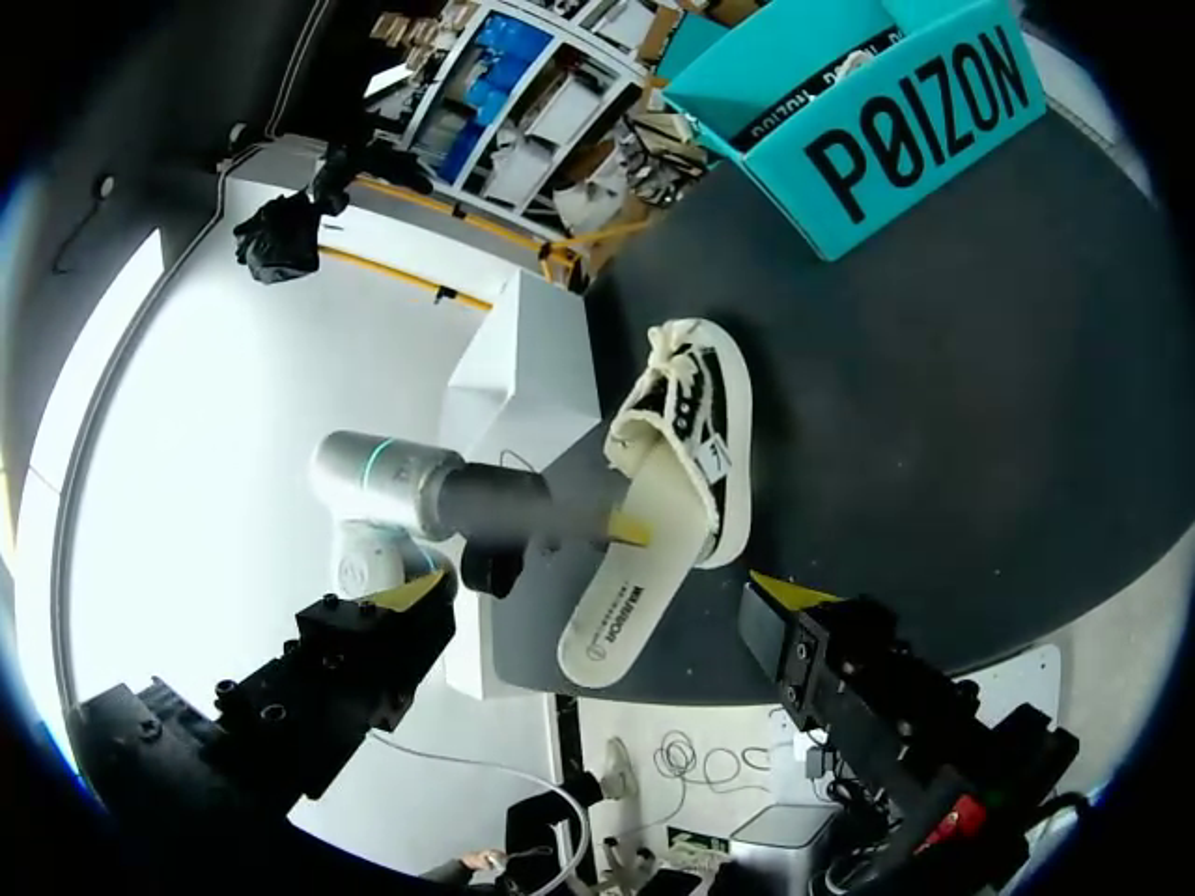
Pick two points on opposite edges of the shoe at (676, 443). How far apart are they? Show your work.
True span: about 13.7 cm
Edges: (605, 442), (749, 445)
Span in the image = sqrt((749 - 605)^2 + (445 - 442)^2) = 144 px
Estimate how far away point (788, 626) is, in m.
0.07
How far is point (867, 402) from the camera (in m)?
0.27
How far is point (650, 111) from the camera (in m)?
1.42
